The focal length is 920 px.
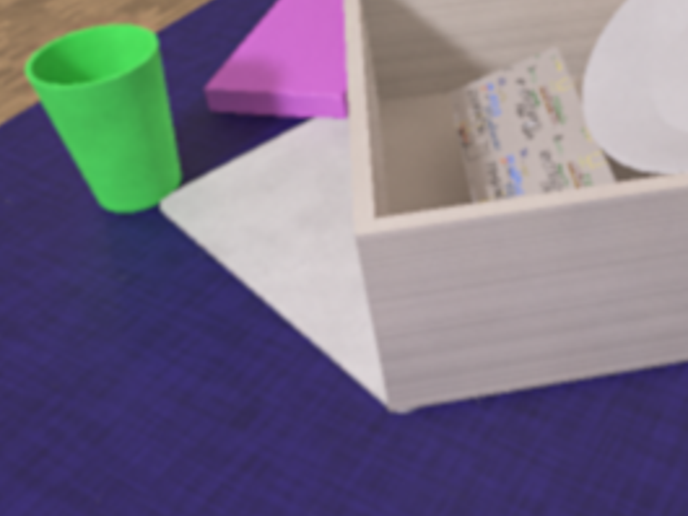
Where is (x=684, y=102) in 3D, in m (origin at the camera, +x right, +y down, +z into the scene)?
(0.200, -0.091, 0.514)

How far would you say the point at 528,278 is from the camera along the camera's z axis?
1.418 feet

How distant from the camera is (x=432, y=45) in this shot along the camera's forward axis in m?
0.671

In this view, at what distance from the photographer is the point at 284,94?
70.2cm

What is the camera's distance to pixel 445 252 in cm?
42.0

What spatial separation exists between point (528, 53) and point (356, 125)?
25.6 centimetres

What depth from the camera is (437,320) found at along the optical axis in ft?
1.470

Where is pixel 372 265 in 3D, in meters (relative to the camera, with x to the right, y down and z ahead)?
(0.014, 0.003, 0.423)

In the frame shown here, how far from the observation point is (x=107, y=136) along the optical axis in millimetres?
606

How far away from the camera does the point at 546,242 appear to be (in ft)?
1.370

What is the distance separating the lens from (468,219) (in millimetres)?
407
